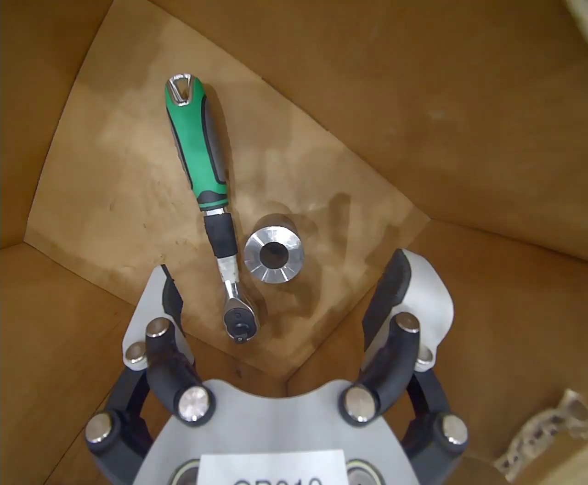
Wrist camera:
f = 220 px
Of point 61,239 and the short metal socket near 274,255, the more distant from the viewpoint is point 61,239.
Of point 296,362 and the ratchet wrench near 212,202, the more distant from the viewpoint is point 296,362.
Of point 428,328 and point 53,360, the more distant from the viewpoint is point 53,360.
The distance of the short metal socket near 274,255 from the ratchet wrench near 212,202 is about 58 mm.
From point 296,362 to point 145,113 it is 259 mm.
